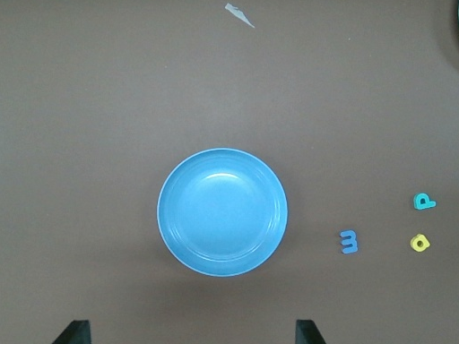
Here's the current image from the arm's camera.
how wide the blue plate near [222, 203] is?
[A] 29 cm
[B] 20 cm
B
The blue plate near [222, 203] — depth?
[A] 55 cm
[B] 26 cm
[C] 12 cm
A
